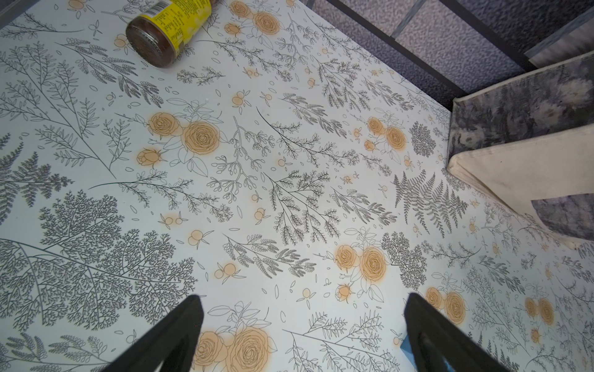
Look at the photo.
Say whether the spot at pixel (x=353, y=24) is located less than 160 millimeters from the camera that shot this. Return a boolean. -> false
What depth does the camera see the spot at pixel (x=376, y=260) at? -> The spot at pixel (x=376, y=260) lies at roughly 277 millimeters from the camera.
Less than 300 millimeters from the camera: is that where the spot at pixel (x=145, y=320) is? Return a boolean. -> true
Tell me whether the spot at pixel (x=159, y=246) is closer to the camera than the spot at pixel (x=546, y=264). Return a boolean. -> true
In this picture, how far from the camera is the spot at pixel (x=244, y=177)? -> The range from the camera to the spot at pixel (x=244, y=177) is 247 millimeters.
